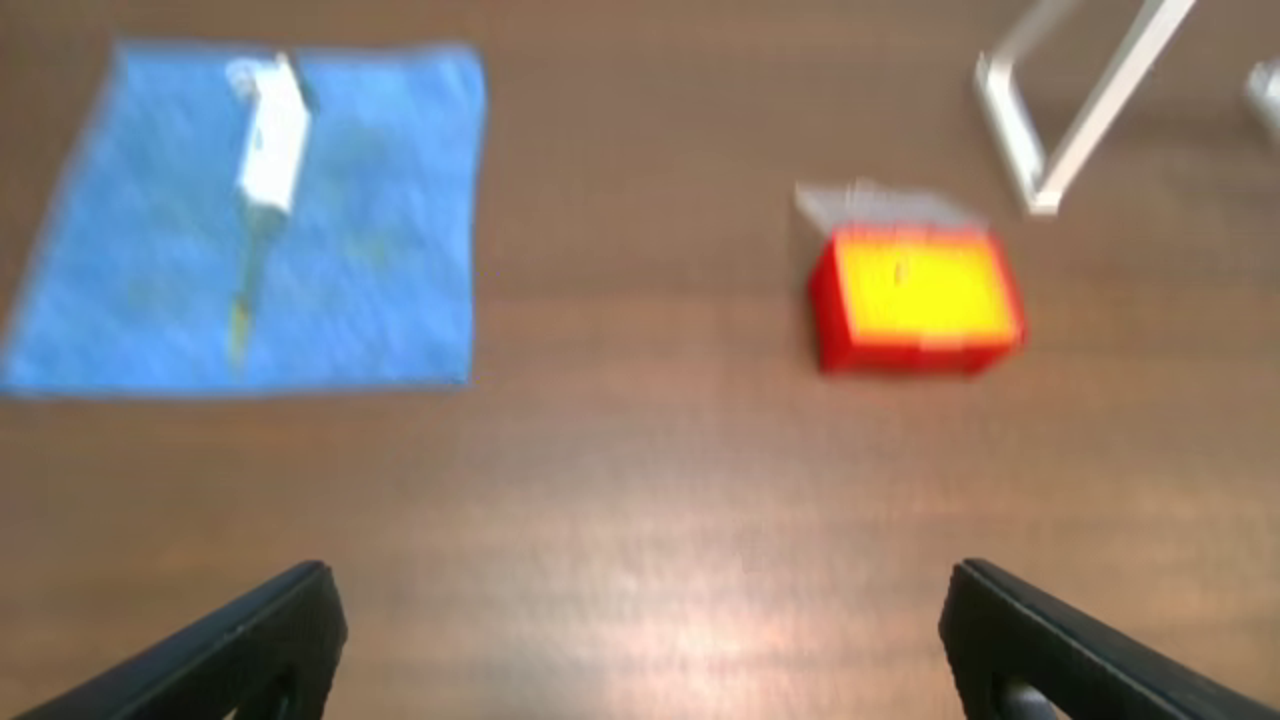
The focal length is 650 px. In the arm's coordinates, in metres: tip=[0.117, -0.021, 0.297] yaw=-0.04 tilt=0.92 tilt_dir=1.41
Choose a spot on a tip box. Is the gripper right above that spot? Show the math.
Tip box: pixel (915, 301)
Spot straight below the gripper: (571, 651)
Offset right in the picture ≈ 0.209 m
Offset up in the picture ≈ 0.219 m
Picture right, in the arm's axes = (cos(yaw), sin(yaw)) = (cos(-0.04), sin(-0.04)) = (0.999, -0.040)
Picture up, in the arm's axes = (-sin(yaw), cos(yaw)) = (0.040, 0.999)
Move = offset right × picture right + offset up × picture up = 0.209 × (0.999, -0.040) + 0.219 × (0.040, 0.999) = (0.218, 0.210) m
Target = tip + move = (0.117, -0.021) + (0.218, 0.210) = (0.335, 0.189) m
Distance to move = √(0.218² + 0.210²) = 0.303 m
Lined up (within 0.02 m)? 0.303 ≥ 0.02, so no
